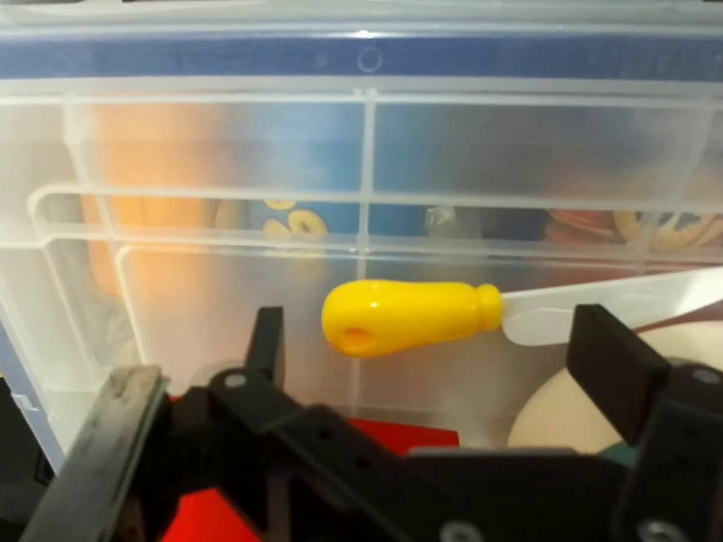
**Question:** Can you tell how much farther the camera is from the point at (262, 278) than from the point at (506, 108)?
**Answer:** The gap is 3.7 centimeters.

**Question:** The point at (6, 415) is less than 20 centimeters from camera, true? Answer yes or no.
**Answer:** no

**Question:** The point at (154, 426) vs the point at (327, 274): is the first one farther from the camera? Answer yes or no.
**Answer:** no

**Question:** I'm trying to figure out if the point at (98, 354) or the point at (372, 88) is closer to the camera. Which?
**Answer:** The point at (372, 88) is in front.

